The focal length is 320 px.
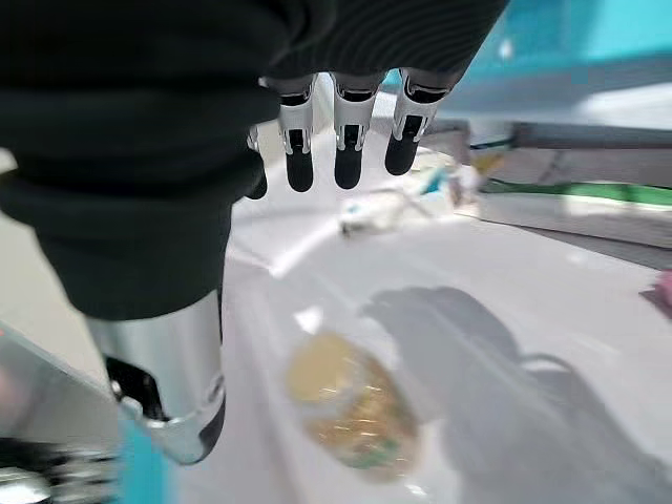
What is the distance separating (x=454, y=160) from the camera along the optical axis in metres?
0.355

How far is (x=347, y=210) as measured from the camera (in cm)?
41.1

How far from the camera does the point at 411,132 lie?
140mm

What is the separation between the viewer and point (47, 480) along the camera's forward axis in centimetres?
25.3

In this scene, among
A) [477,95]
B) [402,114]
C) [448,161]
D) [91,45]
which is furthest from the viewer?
[448,161]

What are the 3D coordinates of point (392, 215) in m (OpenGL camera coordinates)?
(0.070, 0.044, -0.372)

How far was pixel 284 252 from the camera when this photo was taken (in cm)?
41.5

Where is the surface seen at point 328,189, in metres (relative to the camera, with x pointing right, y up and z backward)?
(-0.004, 0.082, -0.411)

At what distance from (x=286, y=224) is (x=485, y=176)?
23.2cm

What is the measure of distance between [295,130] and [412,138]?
51 mm

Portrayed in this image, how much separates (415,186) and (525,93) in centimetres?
16.4

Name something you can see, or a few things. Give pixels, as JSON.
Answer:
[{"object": "flat box", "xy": [588, 204]}]

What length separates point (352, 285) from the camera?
1.073 ft

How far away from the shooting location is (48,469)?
0.843 feet

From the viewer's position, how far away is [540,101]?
212 millimetres

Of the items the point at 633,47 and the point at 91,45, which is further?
the point at 633,47

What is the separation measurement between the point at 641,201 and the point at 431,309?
161 mm

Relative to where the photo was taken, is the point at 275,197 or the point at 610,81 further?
the point at 275,197
